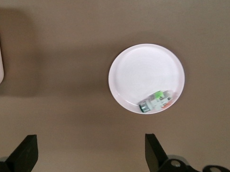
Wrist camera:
<question>Let me know whether the pink plate at (140, 70) exceeds 30 centimetres in width. Answer yes or no.</question>
<answer>no</answer>
<question>Along the viewing direction, how far away is the pink plate at (140, 70)? Roughly is fine. Write numbers in words.</question>
<answer>forty-seven centimetres</answer>
